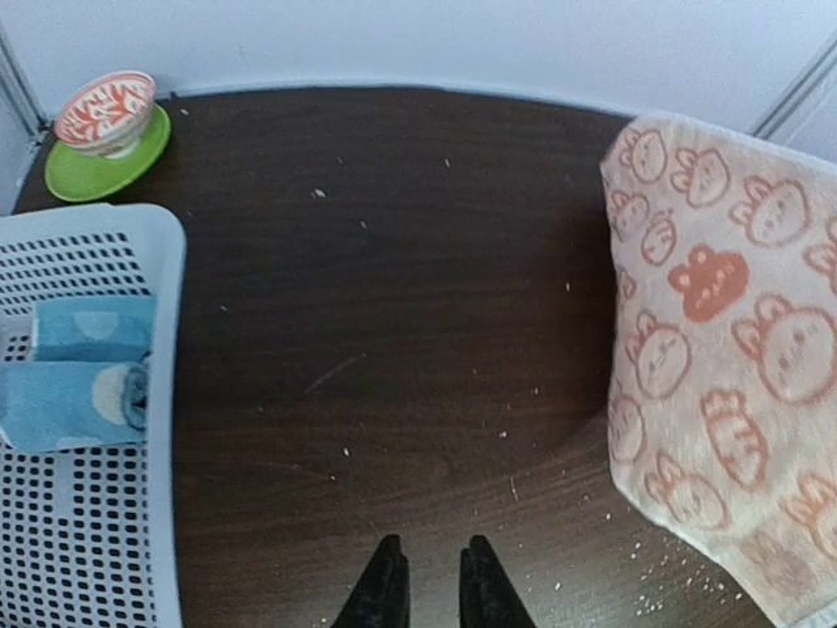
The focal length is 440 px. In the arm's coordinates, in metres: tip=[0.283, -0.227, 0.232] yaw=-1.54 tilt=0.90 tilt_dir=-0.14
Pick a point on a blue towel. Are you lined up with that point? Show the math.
Blue towel: at (59, 406)
Where the gripper would land if lowered straight down: (367, 536)
Offset right in the image ≈ -0.217 m
Offset up in the image ≈ 0.054 m
Image right, in the arm's axes = (cos(yaw), sin(yaw)) = (cos(-1.54), sin(-1.54)) = (0.031, -1.000)
Image up, in the arm's axes = (-sin(yaw), cos(yaw)) = (1.000, 0.031)
Move = offset right × image right + offset up × image up = -0.217 × (0.031, -1.000) + 0.054 × (1.000, 0.031) = (0.047, 0.219) m
New position = tip + move = (0.283, -0.227) + (0.047, 0.219) = (0.330, -0.008) m
Distance to move = √(0.047² + 0.219²) = 0.224 m
Lined up (within 0.02 m)? 0.224 ≥ 0.02, so no
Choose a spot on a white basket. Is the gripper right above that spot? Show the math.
White basket: at (85, 513)
Where the gripper would land if lowered straight down: (367, 536)
Offset right in the image ≈ -0.218 m
Offset up in the image ≈ -0.013 m (measured parallel to the ground, though from here the point appears above the landing spot)
Image right, in the arm's axes = (cos(yaw), sin(yaw)) = (cos(-1.54), sin(-1.54)) = (0.031, -1.000)
Image up, in the arm's axes = (-sin(yaw), cos(yaw)) = (1.000, 0.031)
Move = offset right × image right + offset up × image up = -0.218 × (0.031, -1.000) + (-0.013) × (1.000, 0.031) = (-0.020, 0.218) m
New position = tip + move = (0.283, -0.227) + (-0.020, 0.218) = (0.263, -0.009) m
Distance to move = √((-0.020)² + 0.218²) = 0.219 m
Lined up (within 0.02 m)? 0.219 ≥ 0.02, so no
